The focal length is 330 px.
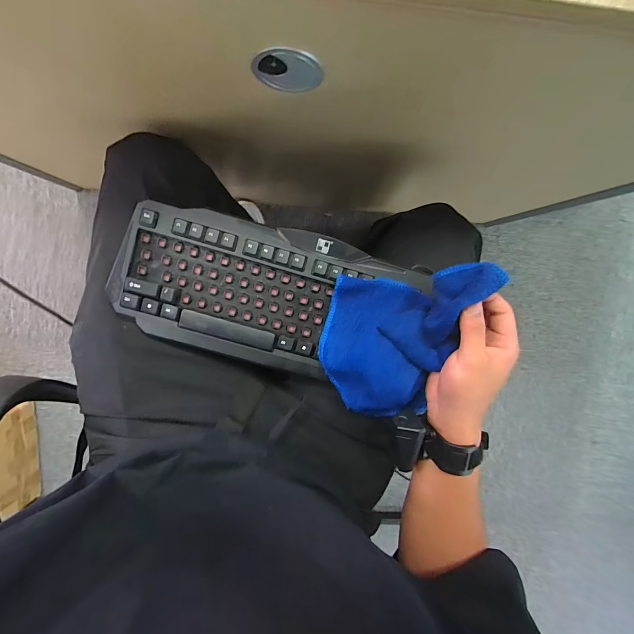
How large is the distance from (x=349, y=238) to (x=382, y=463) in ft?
2.12

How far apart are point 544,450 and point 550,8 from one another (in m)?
1.27

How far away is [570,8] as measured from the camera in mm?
209

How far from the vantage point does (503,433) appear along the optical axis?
3.528 feet

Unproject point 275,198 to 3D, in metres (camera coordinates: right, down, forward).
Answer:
(-0.116, -0.331, 0.927)

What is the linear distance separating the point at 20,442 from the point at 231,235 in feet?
3.22

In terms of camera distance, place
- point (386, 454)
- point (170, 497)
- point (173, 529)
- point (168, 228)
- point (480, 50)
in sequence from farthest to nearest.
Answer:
1. point (480, 50)
2. point (386, 454)
3. point (168, 228)
4. point (170, 497)
5. point (173, 529)

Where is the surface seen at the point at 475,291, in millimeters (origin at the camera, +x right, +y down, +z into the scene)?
(142, -23, 297)

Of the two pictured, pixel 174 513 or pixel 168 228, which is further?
pixel 168 228

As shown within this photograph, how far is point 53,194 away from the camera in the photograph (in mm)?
893

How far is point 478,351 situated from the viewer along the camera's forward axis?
312mm

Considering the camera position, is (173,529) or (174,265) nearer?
(173,529)

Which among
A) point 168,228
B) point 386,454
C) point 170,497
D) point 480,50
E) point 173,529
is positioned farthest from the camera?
point 480,50

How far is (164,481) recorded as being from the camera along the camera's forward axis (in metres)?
0.32

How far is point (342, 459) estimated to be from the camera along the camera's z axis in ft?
1.44

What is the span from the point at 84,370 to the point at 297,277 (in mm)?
300

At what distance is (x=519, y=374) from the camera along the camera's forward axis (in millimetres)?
1128

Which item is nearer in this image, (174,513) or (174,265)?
(174,513)

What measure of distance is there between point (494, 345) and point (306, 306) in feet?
0.70

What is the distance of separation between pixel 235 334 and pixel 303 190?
2.061ft

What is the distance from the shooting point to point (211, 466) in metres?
0.34

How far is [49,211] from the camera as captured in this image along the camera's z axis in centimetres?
90.4

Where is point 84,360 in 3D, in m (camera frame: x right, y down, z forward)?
(-0.296, 0.056, 0.421)
